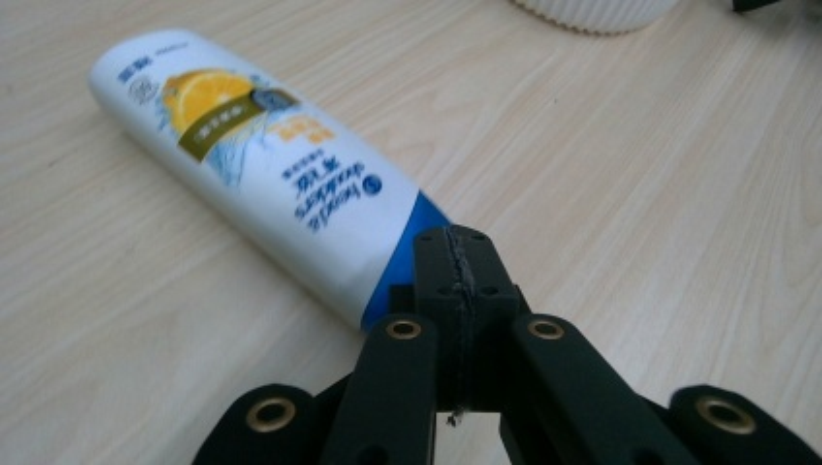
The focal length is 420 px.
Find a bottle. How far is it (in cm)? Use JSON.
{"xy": [326, 206], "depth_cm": 14.2}
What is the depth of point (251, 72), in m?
0.175
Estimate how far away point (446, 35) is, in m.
0.252
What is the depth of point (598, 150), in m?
0.220
